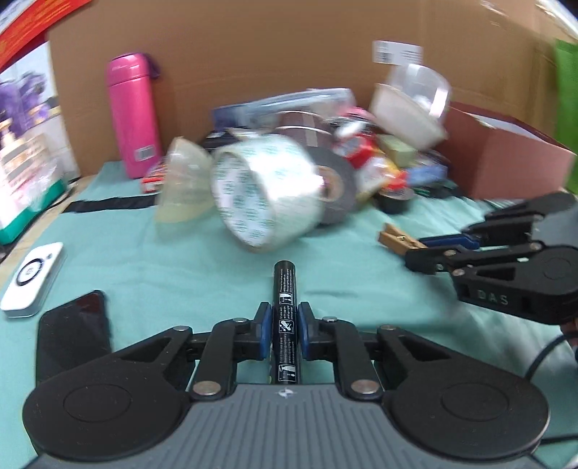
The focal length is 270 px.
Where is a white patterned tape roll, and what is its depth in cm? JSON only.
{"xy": [266, 181], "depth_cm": 17.3}
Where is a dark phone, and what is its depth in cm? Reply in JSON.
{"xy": [73, 331], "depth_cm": 14.1}
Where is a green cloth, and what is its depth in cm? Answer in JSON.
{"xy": [189, 274], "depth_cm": 20.2}
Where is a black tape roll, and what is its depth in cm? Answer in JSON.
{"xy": [338, 175], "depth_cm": 24.7}
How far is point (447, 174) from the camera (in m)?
0.339
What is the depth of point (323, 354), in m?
0.095
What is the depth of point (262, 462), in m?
0.037
